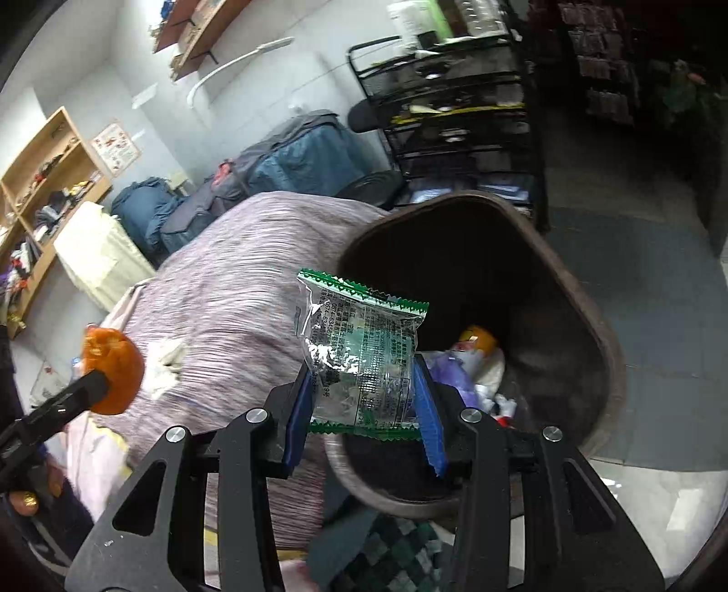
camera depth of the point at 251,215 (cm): 36.7
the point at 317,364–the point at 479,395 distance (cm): 34.1
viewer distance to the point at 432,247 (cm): 34.7
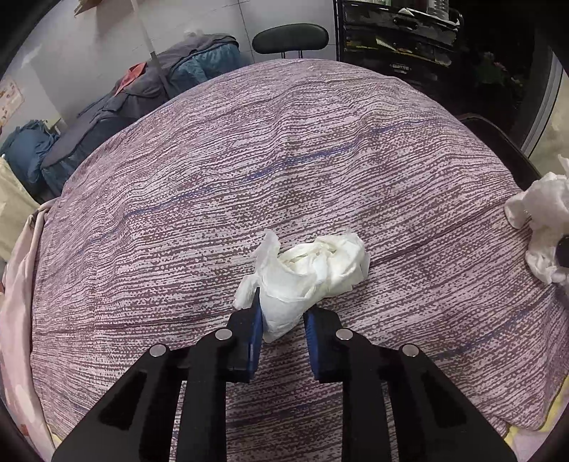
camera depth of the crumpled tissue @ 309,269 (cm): 10.2
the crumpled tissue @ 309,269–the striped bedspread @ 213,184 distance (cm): 9.0
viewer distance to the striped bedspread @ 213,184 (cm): 14.3
